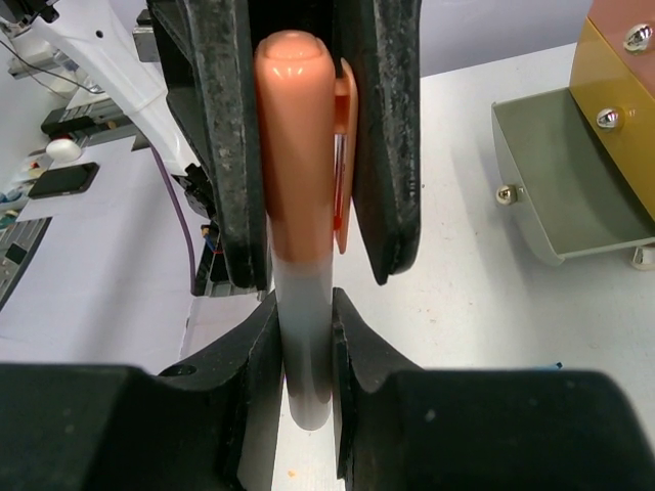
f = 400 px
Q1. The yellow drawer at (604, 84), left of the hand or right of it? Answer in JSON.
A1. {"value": "right"}

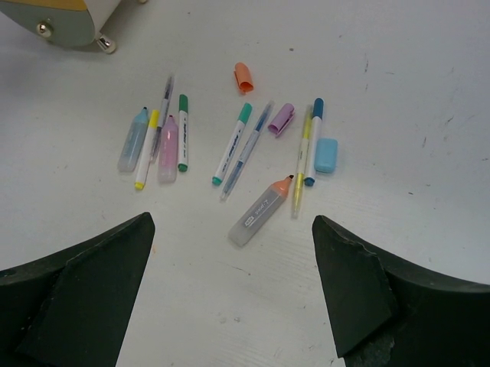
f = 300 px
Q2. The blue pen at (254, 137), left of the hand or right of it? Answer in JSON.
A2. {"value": "right"}

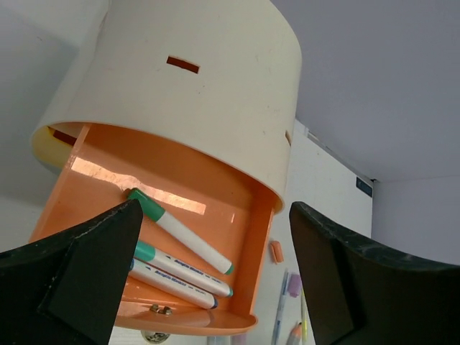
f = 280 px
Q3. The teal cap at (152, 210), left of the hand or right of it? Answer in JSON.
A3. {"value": "left"}

